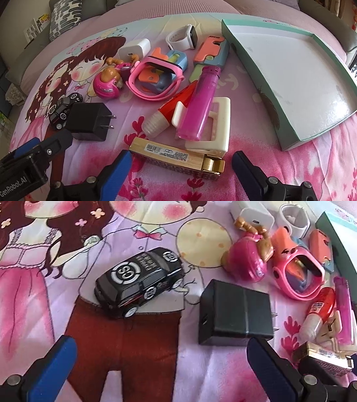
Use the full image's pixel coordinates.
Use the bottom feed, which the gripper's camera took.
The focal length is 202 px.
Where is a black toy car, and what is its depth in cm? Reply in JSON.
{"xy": [139, 281], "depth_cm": 13.3}
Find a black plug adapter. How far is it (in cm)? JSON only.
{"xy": [235, 313], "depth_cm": 12.7}
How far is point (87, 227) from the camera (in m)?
0.185
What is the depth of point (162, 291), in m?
0.156
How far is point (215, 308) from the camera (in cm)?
12.6
